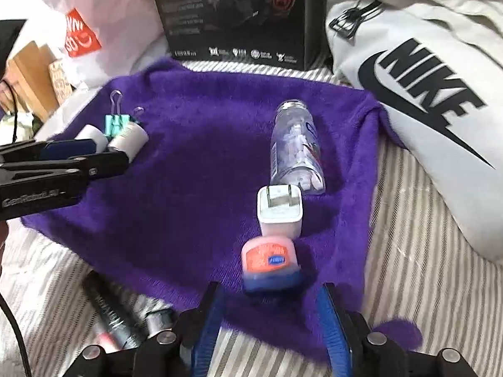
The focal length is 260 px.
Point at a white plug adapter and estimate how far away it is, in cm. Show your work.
Position in the image: (279, 211)
Endpoints: (280, 184), (280, 235)
Size in pixels = 235 − 184 = 51 px
Physical size ≈ 3.2 cm
Distance from the camera = focal length × physical size / size in pixels = 260 × 3.2 / 51 = 16.3 cm
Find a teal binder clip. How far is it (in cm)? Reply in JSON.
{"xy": [116, 123], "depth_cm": 23.2}
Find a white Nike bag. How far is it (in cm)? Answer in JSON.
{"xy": [475, 107], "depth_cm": 11.3}
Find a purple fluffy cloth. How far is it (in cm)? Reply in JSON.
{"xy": [204, 156], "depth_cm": 21.4}
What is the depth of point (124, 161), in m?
0.164
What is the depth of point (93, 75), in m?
0.289
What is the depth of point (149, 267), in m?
0.172
